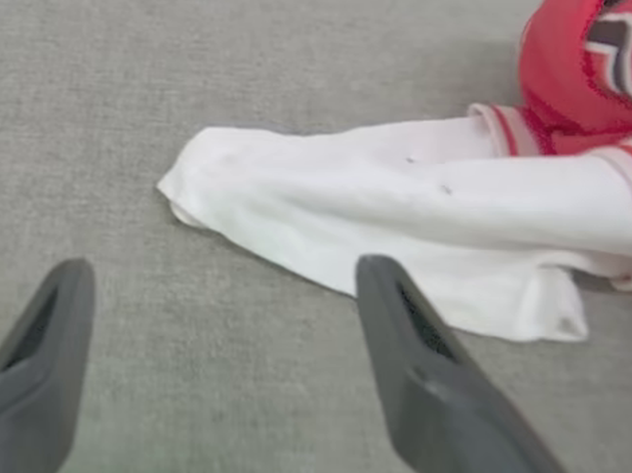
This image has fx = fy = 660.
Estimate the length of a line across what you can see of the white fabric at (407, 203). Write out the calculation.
Physical size ≈ 13.4 cm
Edge pixels: (195, 137), (629, 273)
Apparent size = √((629 - 195)² + (273 - 137)²) = 455 px
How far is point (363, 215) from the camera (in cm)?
18.1
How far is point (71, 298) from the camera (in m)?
0.092
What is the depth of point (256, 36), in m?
0.271
